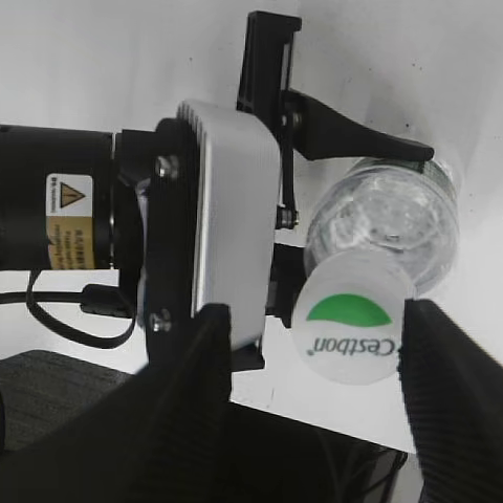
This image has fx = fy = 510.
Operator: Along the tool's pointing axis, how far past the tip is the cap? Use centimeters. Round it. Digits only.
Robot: 1
